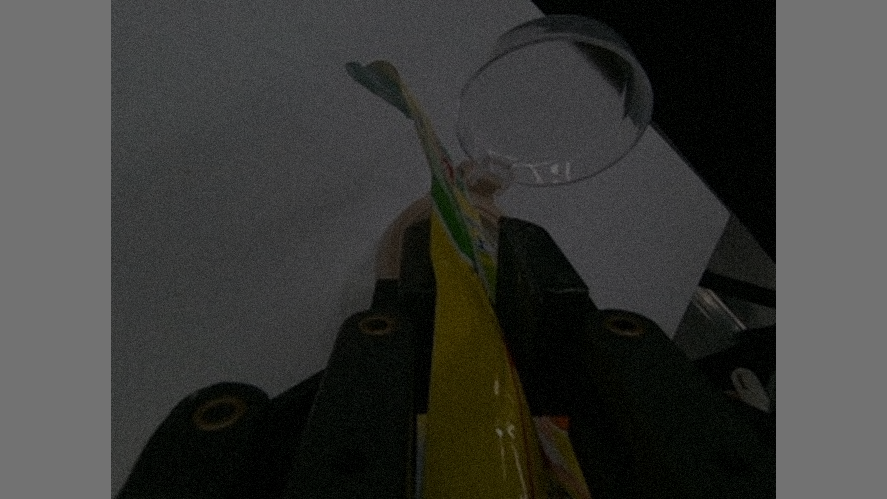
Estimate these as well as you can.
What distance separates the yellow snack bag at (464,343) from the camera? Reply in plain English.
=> I'd say 8.3 centimetres.
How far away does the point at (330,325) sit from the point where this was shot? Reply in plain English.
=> Roughly 26.8 centimetres from the viewpoint.
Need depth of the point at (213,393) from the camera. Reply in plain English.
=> Depth: 6.1 centimetres.
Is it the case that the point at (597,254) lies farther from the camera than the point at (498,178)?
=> Yep
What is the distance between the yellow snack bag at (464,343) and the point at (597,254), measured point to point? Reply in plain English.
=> About 31.7 centimetres, straight-line.
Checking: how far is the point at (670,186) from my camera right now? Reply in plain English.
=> That's 43.9 centimetres.
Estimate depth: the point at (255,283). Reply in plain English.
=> The point at (255,283) sits about 25.7 centimetres away.
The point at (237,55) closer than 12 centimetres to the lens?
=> Nope
